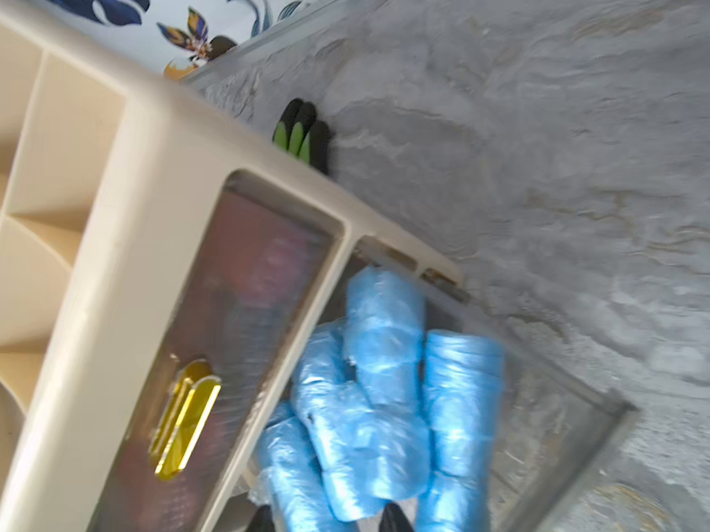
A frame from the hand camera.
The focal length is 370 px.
Prompt: Measured horizontally, which side edge of the photo is a shorter distance from the gold handle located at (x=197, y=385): left or right?
Response: left

Prompt: Should the camera pan left to bring the gold handle to the centre of the shot?
Response: yes

Prompt: If the gripper always grabs whichever remaining object is closest to the camera, would it grab the green work glove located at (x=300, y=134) later than the gold handle?
Response: yes

Prompt: Does the gold handle miss out on being the more distant of it and the green work glove from the lens?
Response: yes

Prompt: A caption banner slides in from one edge of the photo. From which edge, bottom or top, must it come to cover the gold handle before the green work glove?
Response: bottom

